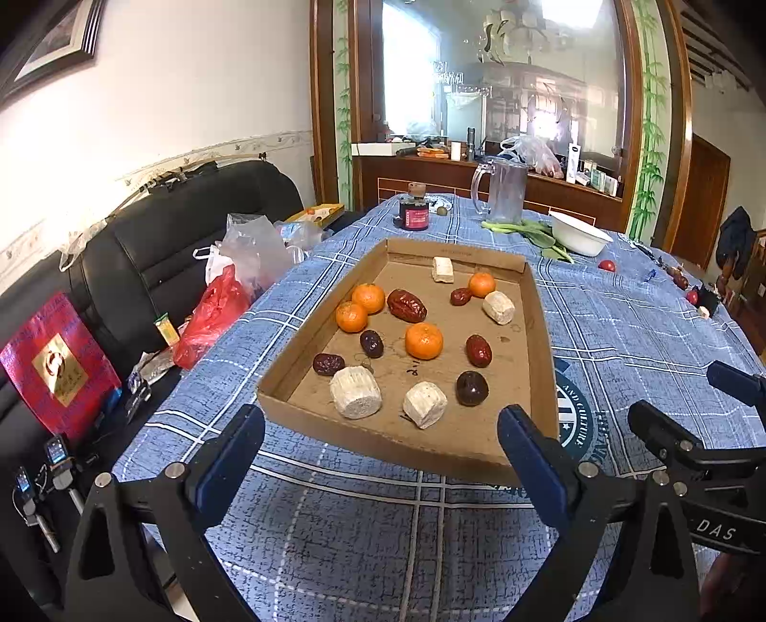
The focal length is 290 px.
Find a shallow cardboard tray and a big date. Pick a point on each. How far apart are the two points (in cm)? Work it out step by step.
Shallow cardboard tray: at (541, 335), depth ≈ 24.4 cm
Big date: at (405, 305), depth ≈ 29.6 cm
Gap across the image ≈ 12.7 cm
Depth gap = 29.6 - 24.4 = 5.2 cm
Straight-line distance = √(gap across the image² + depth gap²) = √(12.7² + 5.2²) = 13.7 cm
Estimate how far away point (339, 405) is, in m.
0.20
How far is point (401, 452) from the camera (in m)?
0.17
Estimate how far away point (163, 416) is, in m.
0.18
